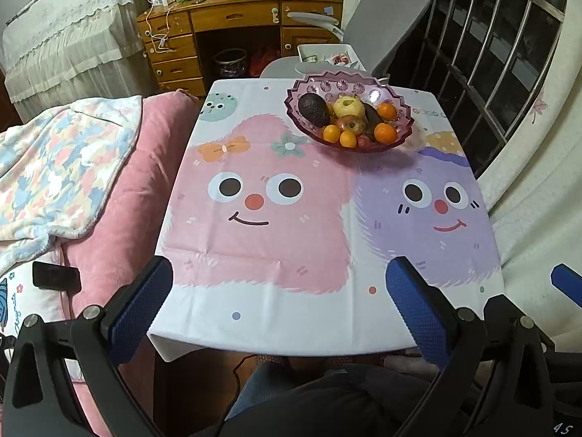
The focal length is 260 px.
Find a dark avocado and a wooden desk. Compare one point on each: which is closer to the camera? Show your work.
Dark avocado: at (314, 109), depth ≈ 48.3 cm
Wooden desk: at (236, 18), depth ≈ 113.5 cm
Depths: 48.3 < 113.5
Closer: dark avocado
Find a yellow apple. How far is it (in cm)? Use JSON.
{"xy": [348, 107], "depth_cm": 50.7}
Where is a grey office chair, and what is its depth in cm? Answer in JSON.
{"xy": [390, 9], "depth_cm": 65.3}
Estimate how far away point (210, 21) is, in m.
1.15
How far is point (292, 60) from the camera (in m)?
1.09
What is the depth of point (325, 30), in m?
1.18
